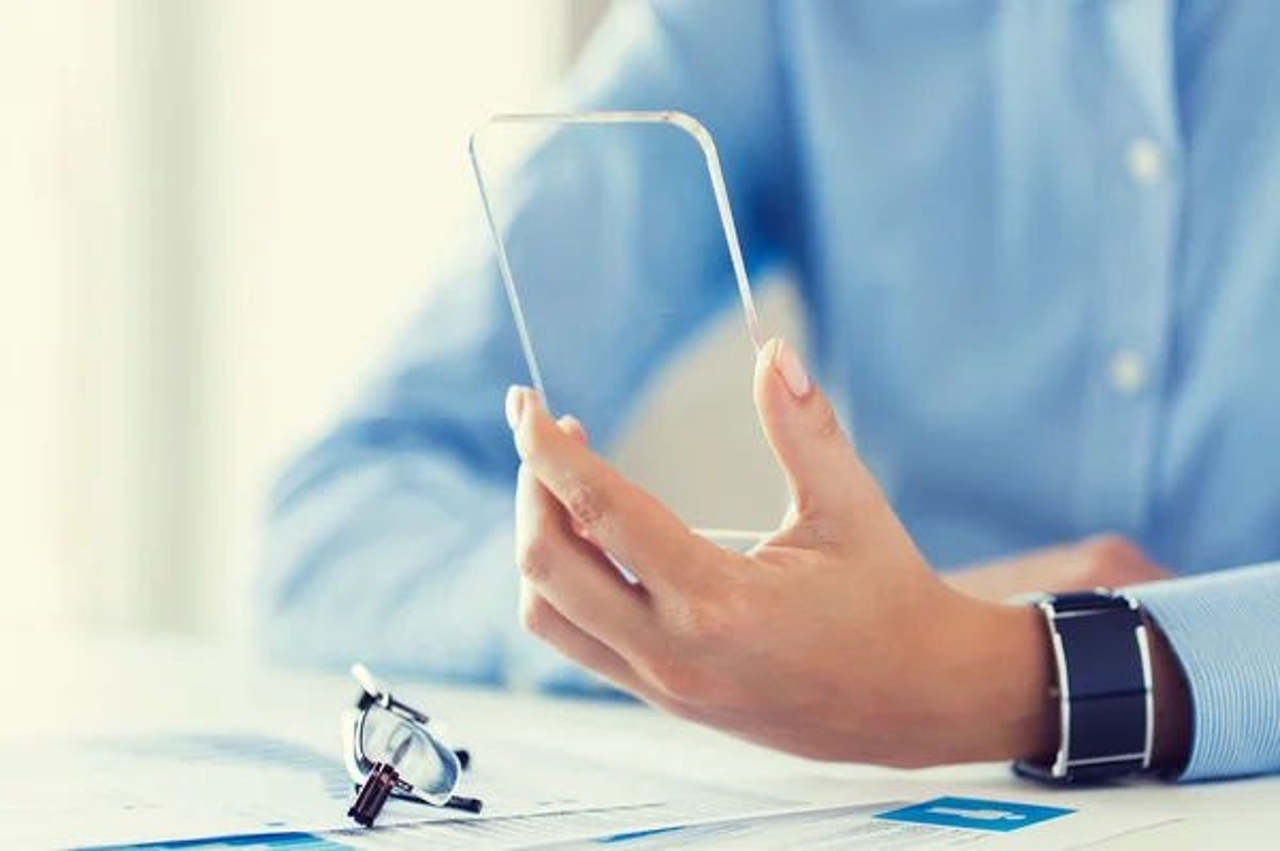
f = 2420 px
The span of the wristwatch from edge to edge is 2.7 cm.
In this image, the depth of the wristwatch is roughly 67.2 cm.
